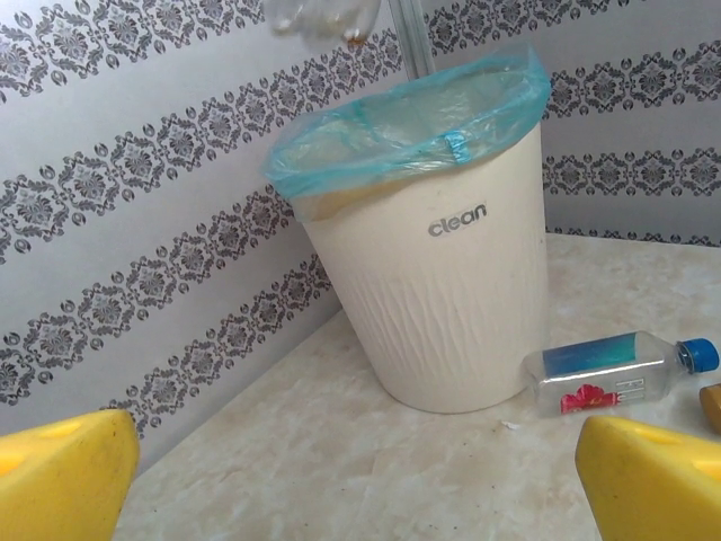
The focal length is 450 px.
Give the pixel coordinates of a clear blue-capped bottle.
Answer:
(620, 372)

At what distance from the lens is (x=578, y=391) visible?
1.348 feet

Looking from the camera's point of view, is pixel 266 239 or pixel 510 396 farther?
pixel 266 239

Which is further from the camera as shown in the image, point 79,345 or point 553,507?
point 79,345

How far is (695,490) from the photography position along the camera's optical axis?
0.209 ft

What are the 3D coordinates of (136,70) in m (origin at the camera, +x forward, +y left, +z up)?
(0.509, 0.251, 0.236)

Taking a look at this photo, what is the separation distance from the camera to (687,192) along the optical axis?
62.3cm

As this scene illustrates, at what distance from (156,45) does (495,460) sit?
0.589 meters

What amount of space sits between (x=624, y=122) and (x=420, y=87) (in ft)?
1.094

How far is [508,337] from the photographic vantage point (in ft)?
1.419

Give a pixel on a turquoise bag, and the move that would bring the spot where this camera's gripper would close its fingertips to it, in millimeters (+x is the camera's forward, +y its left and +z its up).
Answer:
(417, 124), offset (434, -76, 212)

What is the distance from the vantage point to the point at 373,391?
554 mm

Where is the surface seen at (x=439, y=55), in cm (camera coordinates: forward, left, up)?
(77.2, -15.2, 38.2)

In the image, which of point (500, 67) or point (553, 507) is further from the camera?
point (500, 67)

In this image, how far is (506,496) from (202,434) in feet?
1.289

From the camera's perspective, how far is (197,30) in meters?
0.548

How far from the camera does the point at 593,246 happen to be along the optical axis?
2.179 ft

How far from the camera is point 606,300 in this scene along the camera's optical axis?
0.556 meters

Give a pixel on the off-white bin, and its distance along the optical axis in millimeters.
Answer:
(451, 293), 392 millimeters

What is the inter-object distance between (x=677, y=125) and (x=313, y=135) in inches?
19.27
